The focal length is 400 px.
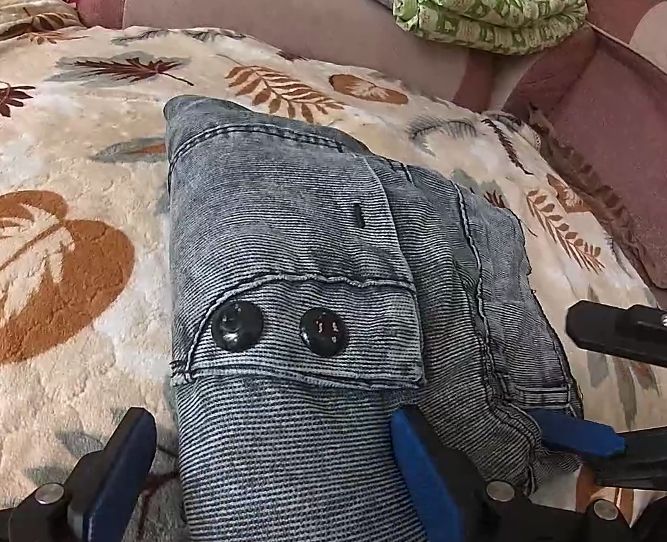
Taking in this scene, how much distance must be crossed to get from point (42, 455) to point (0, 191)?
0.16 m

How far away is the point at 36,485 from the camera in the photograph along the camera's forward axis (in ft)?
0.28

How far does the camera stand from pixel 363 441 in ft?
0.35

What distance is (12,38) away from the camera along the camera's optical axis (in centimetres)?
31.8

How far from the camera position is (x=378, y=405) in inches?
4.62

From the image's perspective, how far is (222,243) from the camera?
0.433 feet

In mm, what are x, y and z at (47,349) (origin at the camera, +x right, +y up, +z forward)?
(-107, -28, 120)

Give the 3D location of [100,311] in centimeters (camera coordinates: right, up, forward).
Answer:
(-9.5, -1.5, 14.3)

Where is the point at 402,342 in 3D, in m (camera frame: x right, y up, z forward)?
(0.023, -0.024, 0.132)

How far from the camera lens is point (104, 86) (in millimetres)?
285

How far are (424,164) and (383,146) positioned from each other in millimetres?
53

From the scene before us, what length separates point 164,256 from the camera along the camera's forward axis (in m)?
0.18

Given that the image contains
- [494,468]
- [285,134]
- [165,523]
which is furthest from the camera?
[285,134]

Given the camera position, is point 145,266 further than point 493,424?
Yes

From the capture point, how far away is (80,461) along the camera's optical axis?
0.237 feet

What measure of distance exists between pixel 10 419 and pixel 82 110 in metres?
0.25

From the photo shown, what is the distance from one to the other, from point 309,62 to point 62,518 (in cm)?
62.5

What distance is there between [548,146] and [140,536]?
0.87 m

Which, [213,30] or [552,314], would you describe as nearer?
[552,314]

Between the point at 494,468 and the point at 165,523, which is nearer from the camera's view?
the point at 165,523

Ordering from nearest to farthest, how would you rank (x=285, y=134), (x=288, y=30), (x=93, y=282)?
1. (x=93, y=282)
2. (x=285, y=134)
3. (x=288, y=30)

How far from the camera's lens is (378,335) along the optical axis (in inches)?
5.11

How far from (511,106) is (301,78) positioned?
0.56m
